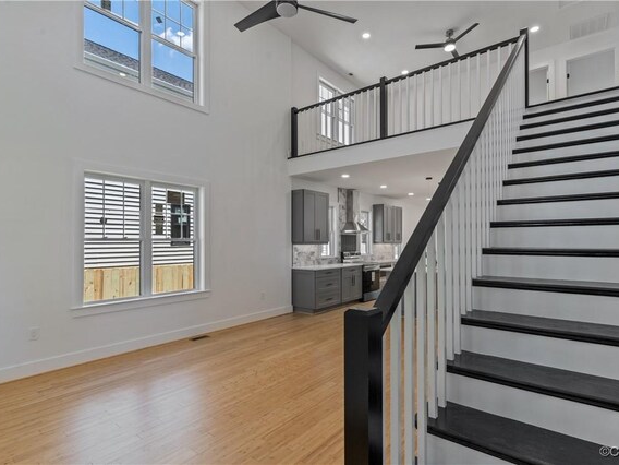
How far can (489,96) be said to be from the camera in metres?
2.39

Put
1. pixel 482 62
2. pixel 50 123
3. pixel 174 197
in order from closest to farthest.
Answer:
pixel 50 123 → pixel 174 197 → pixel 482 62

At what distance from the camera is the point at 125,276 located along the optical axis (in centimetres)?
430

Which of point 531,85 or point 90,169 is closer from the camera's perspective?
point 90,169

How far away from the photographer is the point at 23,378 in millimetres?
3425

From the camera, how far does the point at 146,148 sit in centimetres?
443

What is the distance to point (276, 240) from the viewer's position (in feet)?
20.4

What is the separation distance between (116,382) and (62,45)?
355 centimetres

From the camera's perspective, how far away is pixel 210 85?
5.18 meters

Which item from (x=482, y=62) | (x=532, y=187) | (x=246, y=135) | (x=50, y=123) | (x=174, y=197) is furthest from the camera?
(x=482, y=62)

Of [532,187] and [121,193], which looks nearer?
[532,187]

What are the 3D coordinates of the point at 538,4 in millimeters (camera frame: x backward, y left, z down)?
(-5711, -3932, -3888)

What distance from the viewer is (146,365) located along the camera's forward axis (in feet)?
12.3

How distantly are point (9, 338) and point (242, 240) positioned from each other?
118 inches

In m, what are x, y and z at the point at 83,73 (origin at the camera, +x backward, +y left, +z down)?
(-3.89, 2.53, -1.78)

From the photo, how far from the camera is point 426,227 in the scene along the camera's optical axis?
139 cm

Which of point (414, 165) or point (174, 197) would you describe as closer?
point (174, 197)

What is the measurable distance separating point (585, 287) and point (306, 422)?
1979 mm

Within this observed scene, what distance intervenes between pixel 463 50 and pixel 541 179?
5927mm

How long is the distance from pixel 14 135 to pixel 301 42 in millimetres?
5130

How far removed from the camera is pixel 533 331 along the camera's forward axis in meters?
1.67

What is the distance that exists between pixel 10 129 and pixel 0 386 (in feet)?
8.01

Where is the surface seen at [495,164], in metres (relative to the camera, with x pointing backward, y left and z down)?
(-2.54, -1.41, -0.52)
